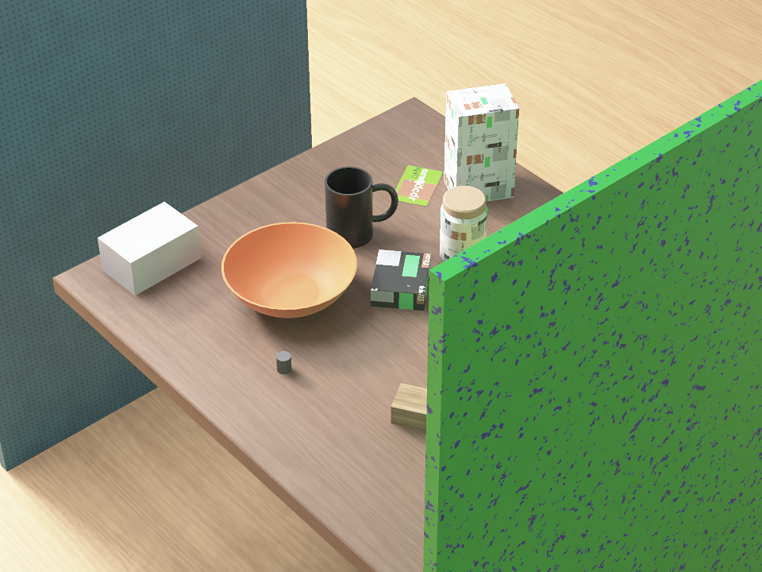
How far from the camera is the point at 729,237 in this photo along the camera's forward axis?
179.7cm

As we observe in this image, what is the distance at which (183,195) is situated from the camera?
2767 millimetres

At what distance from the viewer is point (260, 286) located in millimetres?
2239

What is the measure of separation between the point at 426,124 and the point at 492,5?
1.499 meters

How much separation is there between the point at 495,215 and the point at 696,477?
50.5 cm

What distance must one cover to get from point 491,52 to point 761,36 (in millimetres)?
635

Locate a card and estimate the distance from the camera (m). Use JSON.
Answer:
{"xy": [417, 185], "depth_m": 2.414}

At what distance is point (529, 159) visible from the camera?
3.489 m

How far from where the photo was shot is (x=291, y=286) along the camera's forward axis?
7.349 ft

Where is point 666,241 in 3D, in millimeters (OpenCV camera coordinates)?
(295, -46, 1706)

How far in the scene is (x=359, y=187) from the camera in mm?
2310

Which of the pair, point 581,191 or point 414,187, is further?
point 414,187

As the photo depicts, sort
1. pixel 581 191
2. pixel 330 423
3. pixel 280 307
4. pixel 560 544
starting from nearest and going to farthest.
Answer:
pixel 581 191 → pixel 560 544 → pixel 330 423 → pixel 280 307

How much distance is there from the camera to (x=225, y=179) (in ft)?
9.242

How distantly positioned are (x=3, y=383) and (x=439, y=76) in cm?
141.4

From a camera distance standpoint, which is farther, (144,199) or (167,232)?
(144,199)

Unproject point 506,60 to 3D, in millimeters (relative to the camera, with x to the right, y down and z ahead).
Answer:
(287, -514, 3774)

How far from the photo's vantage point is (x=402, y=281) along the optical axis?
220.7 centimetres

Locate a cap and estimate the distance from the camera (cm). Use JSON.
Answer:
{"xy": [283, 362], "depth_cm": 210.2}
